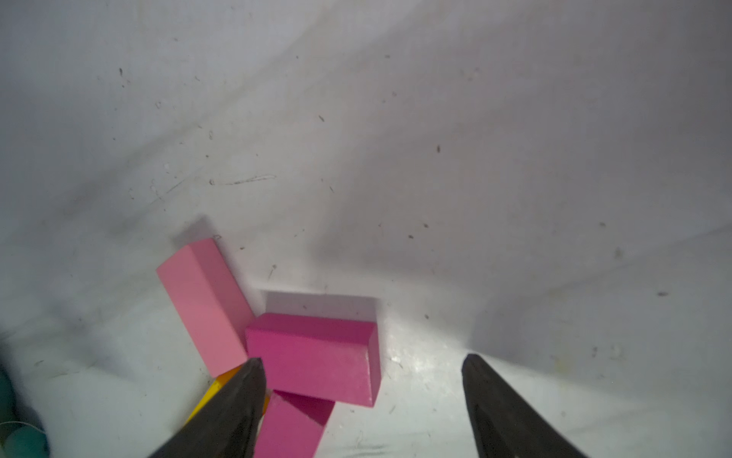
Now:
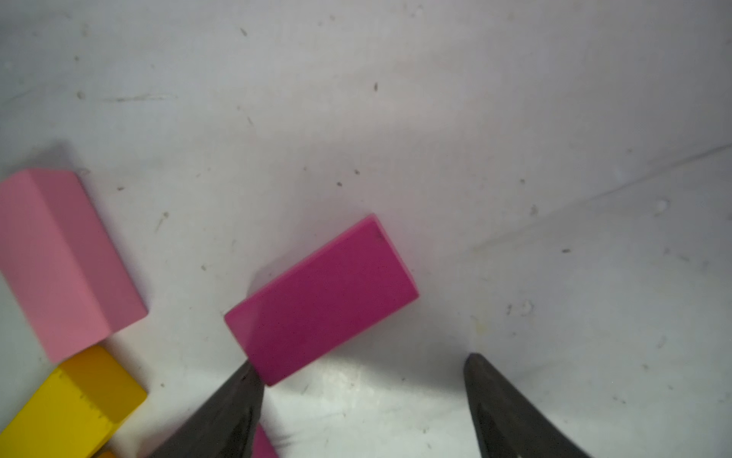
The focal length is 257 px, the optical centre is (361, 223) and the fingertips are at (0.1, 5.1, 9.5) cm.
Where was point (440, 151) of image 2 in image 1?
[507, 201]
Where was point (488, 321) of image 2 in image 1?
[571, 361]
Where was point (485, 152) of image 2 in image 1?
[556, 199]
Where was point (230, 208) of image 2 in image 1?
[321, 260]
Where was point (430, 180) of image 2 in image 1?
[498, 229]
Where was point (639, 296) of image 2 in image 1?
out of view
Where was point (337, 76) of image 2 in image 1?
[402, 144]
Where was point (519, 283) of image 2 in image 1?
[604, 326]
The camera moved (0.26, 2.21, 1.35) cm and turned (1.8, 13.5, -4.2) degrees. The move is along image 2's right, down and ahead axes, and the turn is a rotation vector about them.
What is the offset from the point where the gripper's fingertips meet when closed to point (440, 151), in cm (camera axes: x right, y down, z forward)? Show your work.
In image 1: (507, 201)
Lens distortion: small
Without the rotation = (507, 201) rotated by (-1.8, -13.5, 4.2) degrees = (436, 218)
Disparity in y = 218 − 151 = 67 px
Pixels from centre = 218 − 223 = -5 px
Depth = (focal length × move down − pixels from centre × move ahead) ÷ disparity = (257 × 2.21 − (-5) × 1.35) ÷ 67 = (567.97 − (-6.75)) ÷ 67 = 574.72 ÷ 67 = 8.6 cm
Right of the camera ≈ 2.7 cm
Down from the camera ≈ -2.2 cm
From the fingertips = (right, down, depth) − fingertips = (2.7, -2.2, 8.6) − (0.1, 5.1, 9.5) = (2.6, -7.3, -0.9) cm
Between the fingers? no
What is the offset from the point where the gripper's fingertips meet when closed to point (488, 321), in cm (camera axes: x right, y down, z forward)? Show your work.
In image 1: (571, 361)
Lens distortion: small
Without the rotation = (571, 361) rotated by (-1.8, -13.5, 4.2) degrees = (478, 363)
Disparity in y = 363 − 321 = 42 px
Pixels from centre = 363 − 223 = 140 px
Depth = (focal length × move down − pixels from centre × move ahead) ÷ disparity = (257 × 2.21 − 140 × 1.35) ÷ 42 = (567.97 − 189) ÷ 42 = 378.97 ÷ 42 = 9.0 cm
Right of the camera ≈ 4.5 cm
Down from the camera ≈ 3.2 cm
From the fingertips = (right, down, depth) − fingertips = (4.5, 3.2, 9.0) − (0.1, 5.1, 9.5) = (4.4, -1.9, -0.5) cm
Between the fingers? no
